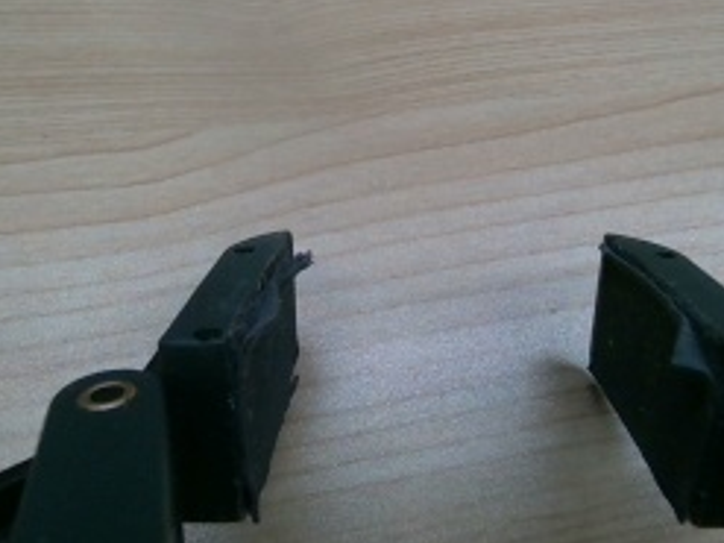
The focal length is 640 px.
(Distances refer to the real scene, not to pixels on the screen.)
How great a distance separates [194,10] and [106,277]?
0.259ft

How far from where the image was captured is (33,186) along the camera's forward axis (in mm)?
128

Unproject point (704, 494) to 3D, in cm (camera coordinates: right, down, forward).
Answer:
(3.9, 2.5, 7.1)

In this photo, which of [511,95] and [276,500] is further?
[511,95]

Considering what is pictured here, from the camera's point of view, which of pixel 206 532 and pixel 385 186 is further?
pixel 385 186

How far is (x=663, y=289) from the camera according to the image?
77 mm

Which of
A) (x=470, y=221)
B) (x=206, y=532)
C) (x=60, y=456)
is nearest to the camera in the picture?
(x=60, y=456)

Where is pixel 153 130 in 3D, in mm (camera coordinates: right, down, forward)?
(-45, -31, 137)

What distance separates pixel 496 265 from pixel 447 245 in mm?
10

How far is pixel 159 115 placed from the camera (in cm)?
14.0

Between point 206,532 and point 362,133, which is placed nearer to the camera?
point 206,532

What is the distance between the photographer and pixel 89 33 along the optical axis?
154 mm

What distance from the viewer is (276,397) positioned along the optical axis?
0.08 metres

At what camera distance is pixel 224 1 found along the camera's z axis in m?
0.16

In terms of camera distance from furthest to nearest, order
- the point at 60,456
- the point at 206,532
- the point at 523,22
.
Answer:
the point at 523,22
the point at 206,532
the point at 60,456

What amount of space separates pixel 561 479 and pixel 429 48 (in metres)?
0.10

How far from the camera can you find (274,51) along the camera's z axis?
5.99 inches

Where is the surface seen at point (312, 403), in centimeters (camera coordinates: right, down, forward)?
(-0.8, 2.2, 10.6)

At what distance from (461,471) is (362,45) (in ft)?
0.34

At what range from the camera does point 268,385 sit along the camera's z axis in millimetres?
80

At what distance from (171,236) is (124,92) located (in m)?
0.04

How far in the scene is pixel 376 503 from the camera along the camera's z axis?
0.10 meters
